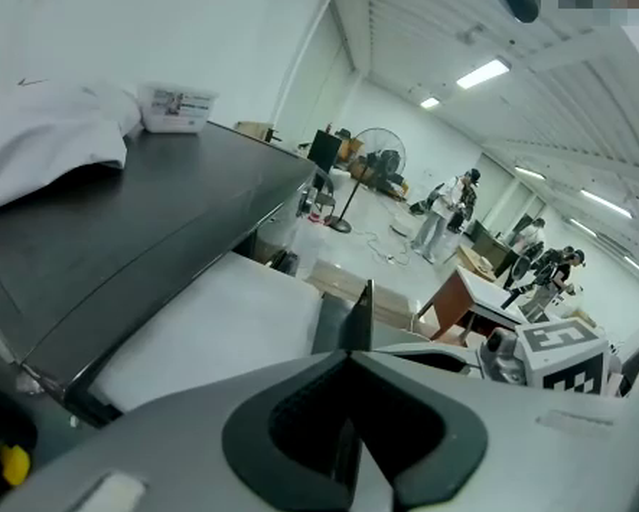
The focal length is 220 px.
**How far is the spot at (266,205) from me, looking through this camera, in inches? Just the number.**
10.4

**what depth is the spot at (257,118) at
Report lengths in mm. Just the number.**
1642

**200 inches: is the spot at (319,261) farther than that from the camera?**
No.

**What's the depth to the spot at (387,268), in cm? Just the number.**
251.3

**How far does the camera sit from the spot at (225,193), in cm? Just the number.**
25.2

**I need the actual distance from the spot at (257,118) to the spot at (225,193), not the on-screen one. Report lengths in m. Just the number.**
1.810

